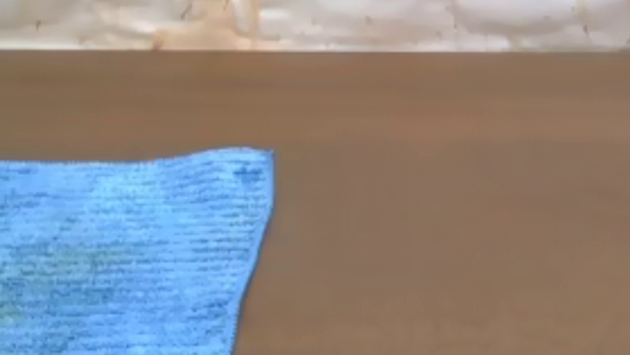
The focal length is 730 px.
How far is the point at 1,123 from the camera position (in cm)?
53.5

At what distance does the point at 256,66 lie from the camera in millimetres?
600

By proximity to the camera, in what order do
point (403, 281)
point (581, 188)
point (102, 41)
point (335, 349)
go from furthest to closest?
point (102, 41) > point (581, 188) > point (403, 281) > point (335, 349)

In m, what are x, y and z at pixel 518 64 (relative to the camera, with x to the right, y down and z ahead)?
(0.169, -0.094, 0.588)

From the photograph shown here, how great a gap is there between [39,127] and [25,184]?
79mm

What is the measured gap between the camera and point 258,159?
1.493ft

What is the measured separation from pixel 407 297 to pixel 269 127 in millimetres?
193

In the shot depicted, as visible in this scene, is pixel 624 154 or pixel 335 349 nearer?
pixel 335 349

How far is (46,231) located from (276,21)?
0.909 feet

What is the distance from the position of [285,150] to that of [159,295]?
0.486 feet

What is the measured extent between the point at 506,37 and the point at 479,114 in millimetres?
123

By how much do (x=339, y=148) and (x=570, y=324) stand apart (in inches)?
7.90

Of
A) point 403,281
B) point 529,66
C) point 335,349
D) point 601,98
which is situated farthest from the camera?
point 529,66

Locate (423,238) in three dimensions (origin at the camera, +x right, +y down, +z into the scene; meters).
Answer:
(0.061, 0.033, 0.401)

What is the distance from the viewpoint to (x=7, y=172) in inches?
18.49

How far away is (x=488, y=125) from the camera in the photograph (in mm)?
504

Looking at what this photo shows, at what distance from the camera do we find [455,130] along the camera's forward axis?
500mm

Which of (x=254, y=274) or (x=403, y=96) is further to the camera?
(x=403, y=96)

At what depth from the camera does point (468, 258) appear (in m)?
0.39

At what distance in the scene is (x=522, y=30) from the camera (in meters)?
0.60

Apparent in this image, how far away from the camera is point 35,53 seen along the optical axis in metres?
0.64

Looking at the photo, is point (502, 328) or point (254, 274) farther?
point (254, 274)

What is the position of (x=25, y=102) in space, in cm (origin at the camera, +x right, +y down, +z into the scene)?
(-20.3, -5.4, 55.8)
